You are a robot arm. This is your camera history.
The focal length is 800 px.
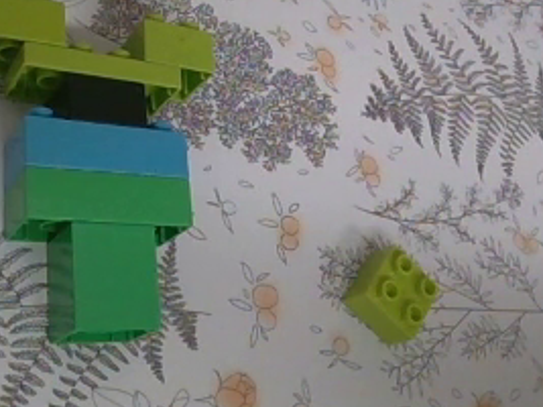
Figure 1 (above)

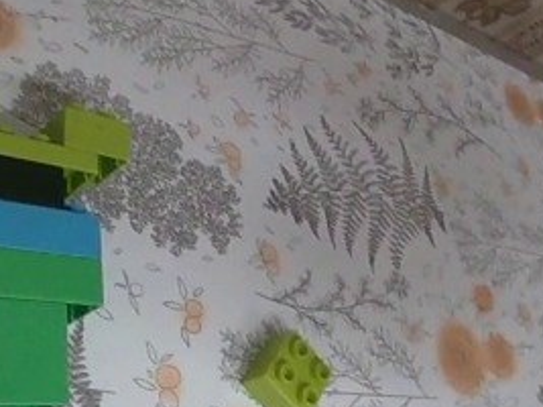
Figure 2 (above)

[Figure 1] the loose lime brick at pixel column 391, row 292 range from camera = 0.354 m
